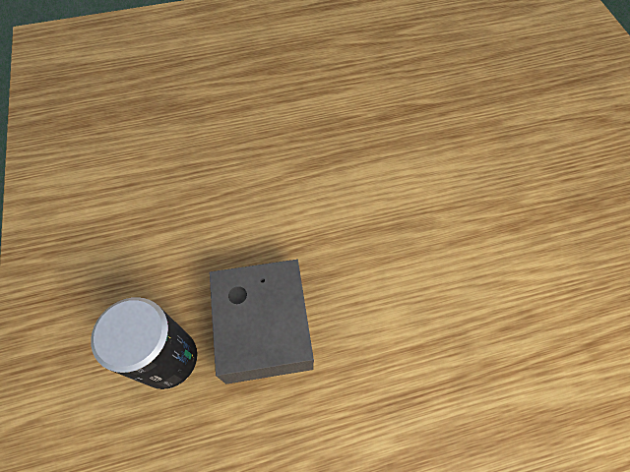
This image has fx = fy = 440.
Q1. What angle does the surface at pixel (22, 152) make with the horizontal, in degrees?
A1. Approximately 0°

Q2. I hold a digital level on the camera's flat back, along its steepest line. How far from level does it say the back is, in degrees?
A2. Approximately 26°

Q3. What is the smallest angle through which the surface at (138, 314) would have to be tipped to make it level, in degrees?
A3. Approximately 0°

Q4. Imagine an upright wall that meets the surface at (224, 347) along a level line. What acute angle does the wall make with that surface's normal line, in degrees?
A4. Approximately 0°

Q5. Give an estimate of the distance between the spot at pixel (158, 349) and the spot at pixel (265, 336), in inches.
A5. Approximately 4 inches

